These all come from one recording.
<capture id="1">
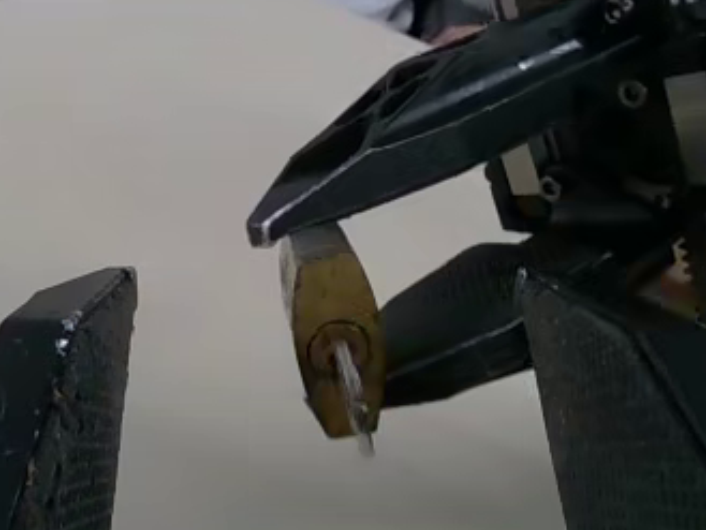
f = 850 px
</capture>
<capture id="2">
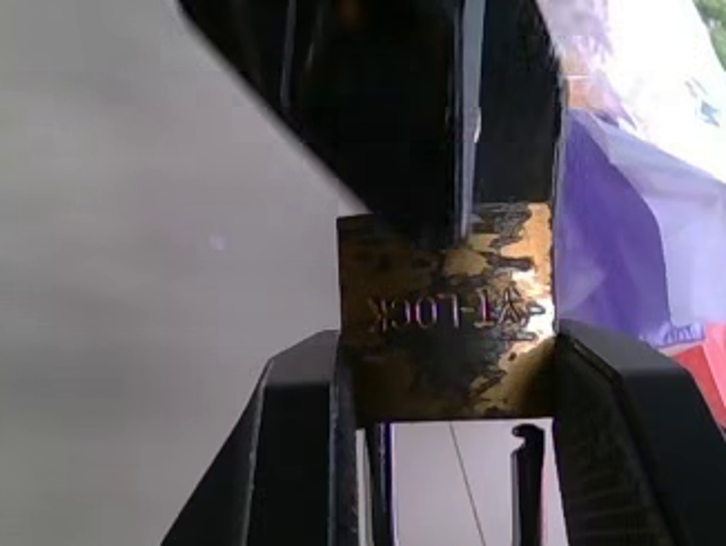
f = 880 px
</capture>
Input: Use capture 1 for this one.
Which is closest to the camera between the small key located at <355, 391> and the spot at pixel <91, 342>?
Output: The spot at pixel <91, 342>
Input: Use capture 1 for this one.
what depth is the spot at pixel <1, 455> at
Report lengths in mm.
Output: Roughly 63 millimeters
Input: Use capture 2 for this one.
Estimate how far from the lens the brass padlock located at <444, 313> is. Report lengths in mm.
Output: Roughly 96 millimeters
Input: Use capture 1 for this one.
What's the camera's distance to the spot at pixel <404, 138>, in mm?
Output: Roughly 116 millimeters
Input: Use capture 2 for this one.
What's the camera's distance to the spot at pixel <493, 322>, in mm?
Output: Roughly 96 millimeters
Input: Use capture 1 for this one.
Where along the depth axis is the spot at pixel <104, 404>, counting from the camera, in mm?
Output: Roughly 86 millimeters
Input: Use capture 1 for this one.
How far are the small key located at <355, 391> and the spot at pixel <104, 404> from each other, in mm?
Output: Roughly 37 millimeters
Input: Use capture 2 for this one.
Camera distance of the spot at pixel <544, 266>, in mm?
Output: Roughly 97 millimeters
